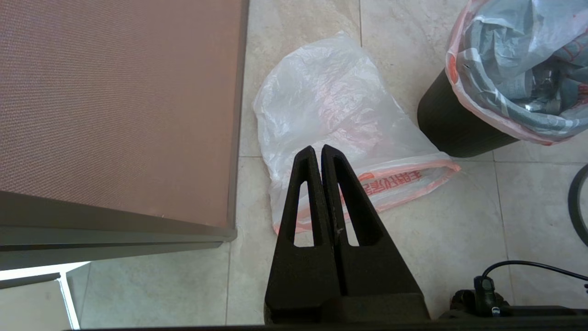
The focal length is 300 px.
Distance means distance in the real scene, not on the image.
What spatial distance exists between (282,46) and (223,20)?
258 mm

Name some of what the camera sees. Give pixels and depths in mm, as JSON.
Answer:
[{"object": "new bag", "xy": [330, 101], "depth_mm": 666}, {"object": "bin", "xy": [455, 128], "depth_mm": 586}]

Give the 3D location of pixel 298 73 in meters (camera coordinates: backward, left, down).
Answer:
(-0.639, -0.013, -0.202)

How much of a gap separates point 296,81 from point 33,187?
52.8 cm

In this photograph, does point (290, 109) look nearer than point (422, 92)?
Yes

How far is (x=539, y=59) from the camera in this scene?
49.9cm

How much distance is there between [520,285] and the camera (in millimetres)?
644

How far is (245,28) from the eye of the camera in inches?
30.85

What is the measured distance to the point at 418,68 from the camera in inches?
31.20

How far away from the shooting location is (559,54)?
1.694ft

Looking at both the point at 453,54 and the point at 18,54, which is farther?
the point at 453,54

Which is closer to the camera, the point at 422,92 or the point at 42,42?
the point at 42,42

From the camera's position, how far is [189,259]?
65.2cm

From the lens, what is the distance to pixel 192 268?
25.51 inches

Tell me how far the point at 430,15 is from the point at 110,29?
86.7 cm

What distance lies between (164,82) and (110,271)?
52.2 cm

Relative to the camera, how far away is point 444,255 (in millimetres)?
658

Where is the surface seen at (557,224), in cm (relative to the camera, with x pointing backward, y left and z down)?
(-67.4, -60.2, 12.5)
